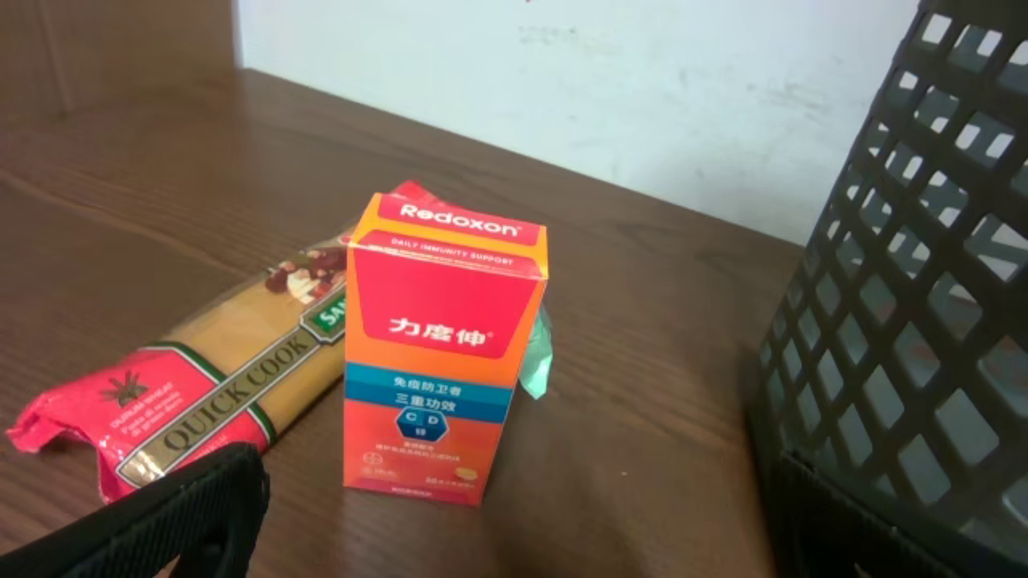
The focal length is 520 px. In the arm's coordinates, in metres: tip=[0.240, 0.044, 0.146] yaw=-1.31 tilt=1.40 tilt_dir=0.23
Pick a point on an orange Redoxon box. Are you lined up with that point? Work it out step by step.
Orange Redoxon box: pixel (442, 345)
Where the gripper would land if lowered vertically: below the image
Error right in the image ~ -0.017 m
Error up in the image ~ 0.088 m
Image right, in the arm's axes = (cos(yaw), sin(yaw)) = (cos(-1.31), sin(-1.31)) = (0.258, -0.966)
Image up, in the arm's axes = (-sin(yaw), cos(yaw)) = (0.966, 0.258)
Move = error right * image right + error up * image up = -0.017 * (0.258, -0.966) + 0.088 * (0.966, 0.258) = (0.081, 0.039) m
Goal = tip + move = (0.240, 0.044) + (0.081, 0.039) = (0.321, 0.083) m
Length of the move = sqrt(0.081**2 + 0.039**2) = 0.090 m
Lined up (within 0.02 m)? 0.090 >= 0.02, so no
